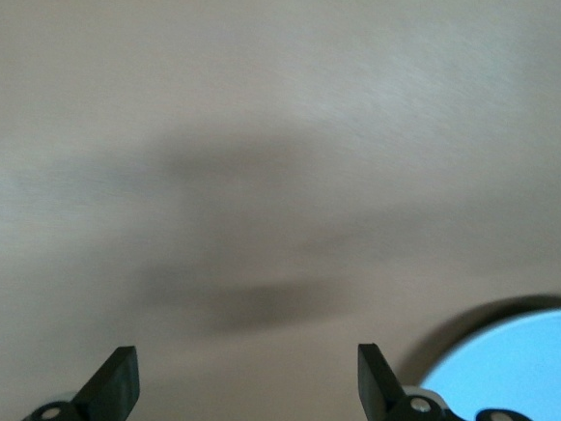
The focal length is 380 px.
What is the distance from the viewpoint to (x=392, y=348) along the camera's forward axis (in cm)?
24.6

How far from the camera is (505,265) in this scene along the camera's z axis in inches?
9.08

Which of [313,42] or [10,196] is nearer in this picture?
[313,42]

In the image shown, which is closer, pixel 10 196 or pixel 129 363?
pixel 129 363

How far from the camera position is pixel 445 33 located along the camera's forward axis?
0.208 metres

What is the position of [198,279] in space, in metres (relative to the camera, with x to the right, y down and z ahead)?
(-0.054, 0.046, 0.246)

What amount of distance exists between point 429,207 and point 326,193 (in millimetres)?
62

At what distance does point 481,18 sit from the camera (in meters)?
0.206

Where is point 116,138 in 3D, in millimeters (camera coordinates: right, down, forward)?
(-103, -45, 231)

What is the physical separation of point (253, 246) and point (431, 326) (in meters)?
0.126

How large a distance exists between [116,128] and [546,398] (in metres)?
0.325

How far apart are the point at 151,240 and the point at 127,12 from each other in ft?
0.455

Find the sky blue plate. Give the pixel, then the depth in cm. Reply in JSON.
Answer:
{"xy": [517, 368], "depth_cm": 24.0}

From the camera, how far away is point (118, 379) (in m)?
0.128

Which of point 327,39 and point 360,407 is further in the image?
point 360,407

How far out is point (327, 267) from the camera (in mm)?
239

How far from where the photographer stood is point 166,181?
0.234 m

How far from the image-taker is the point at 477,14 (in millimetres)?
205
